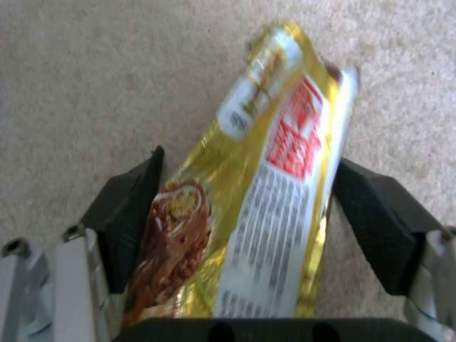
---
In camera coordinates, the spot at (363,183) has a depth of 9.7 centimeters.
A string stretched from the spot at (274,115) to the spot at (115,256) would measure 7.4 centimeters.
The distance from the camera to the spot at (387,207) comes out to 8.6 centimeters.
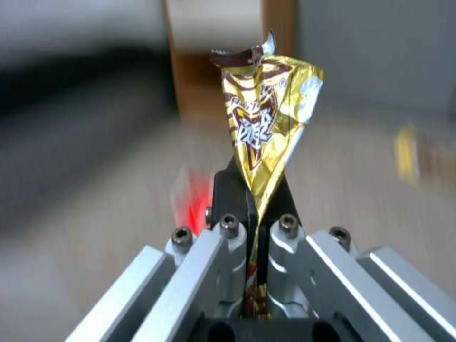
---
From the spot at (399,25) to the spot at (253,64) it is 86.0 centimeters.
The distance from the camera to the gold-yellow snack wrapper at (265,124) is 12.4 centimeters.
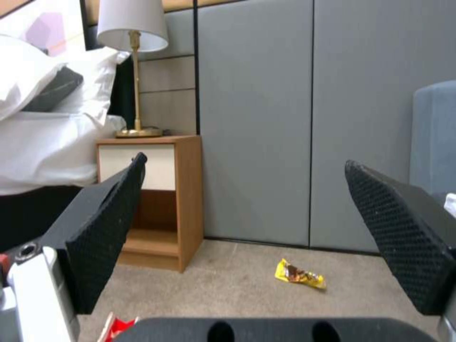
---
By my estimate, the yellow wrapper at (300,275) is 86.2 centimeters from the camera.
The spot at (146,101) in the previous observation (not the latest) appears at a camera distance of 88.4 centimeters.
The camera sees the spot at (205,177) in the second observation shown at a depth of 56.1 centimeters.
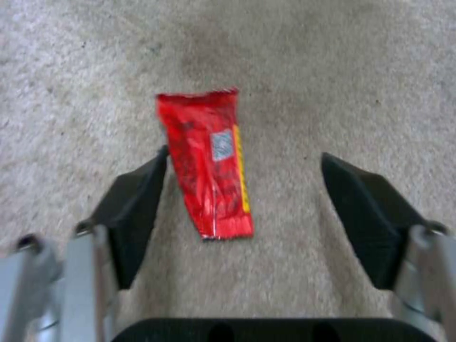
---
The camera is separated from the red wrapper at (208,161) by 13.4 centimeters.
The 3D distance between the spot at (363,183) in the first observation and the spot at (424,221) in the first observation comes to 2.3 centimeters.
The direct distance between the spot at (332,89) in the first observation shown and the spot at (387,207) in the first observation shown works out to 5.0 centimeters.
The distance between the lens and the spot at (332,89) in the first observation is 11.5 centimeters.
